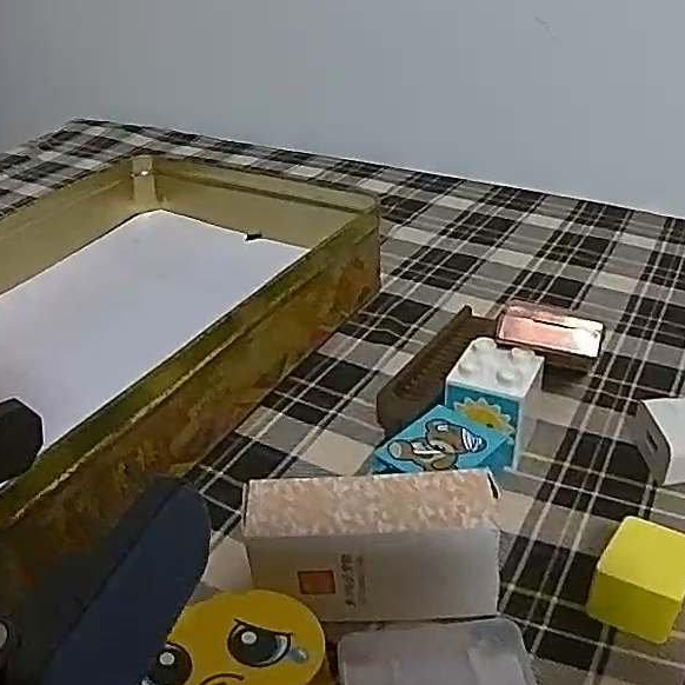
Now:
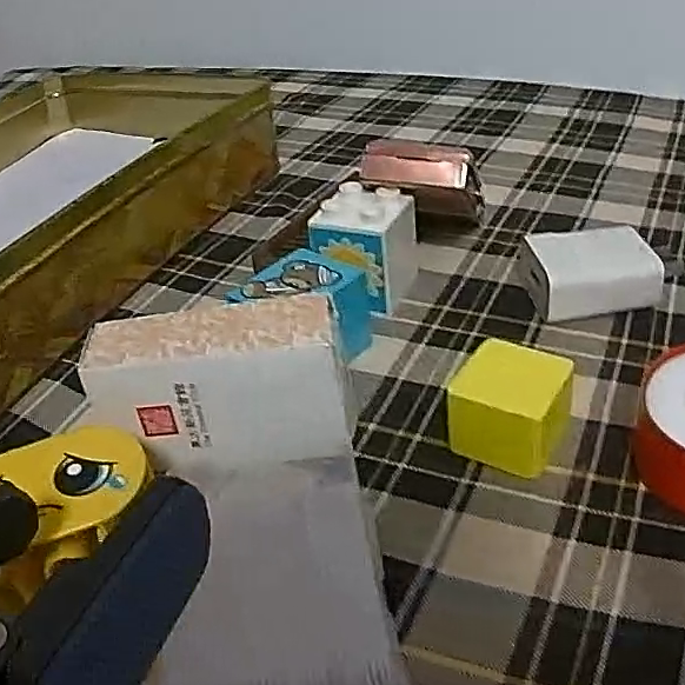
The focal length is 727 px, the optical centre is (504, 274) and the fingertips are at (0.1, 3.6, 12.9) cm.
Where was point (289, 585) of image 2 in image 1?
out of view
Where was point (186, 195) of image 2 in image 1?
[301, 319]
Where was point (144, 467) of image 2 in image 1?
[321, 639]
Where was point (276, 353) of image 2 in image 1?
[446, 534]
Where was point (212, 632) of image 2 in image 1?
out of view
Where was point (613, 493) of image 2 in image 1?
out of view
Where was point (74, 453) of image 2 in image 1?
[246, 620]
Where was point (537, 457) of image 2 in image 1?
[667, 626]
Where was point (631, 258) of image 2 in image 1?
out of view
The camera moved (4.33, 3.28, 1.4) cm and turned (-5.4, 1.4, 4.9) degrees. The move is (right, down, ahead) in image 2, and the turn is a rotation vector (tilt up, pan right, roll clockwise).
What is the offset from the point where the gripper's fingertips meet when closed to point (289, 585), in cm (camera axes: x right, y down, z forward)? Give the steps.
Same point in image 1: out of view, so can't triangulate
Depth ≈ 13.3 cm
Right of the camera ≈ -4.4 cm
Down from the camera ≈ 6.3 cm
From the fingertips = (right, down, depth) - fingertips = (-4.4, 6.3, 13.3) - (0.1, 3.6, 12.9) = (-4.5, 2.7, 0.4) cm
Is that point where the fingertips would close? no
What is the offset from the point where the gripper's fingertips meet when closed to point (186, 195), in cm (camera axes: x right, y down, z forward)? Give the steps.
Same point in image 1: (301, 319)
Lens distortion: too large to triangulate
Depth ≈ 29.2 cm
Right of the camera ≈ -13.8 cm
Down from the camera ≈ -3.4 cm
From the fingertips = (right, down, depth) - fingertips = (-13.8, -3.4, 29.2) - (0.1, 3.6, 12.9) = (-13.9, -7.0, 16.3) cm
Is that point where the fingertips would close? no
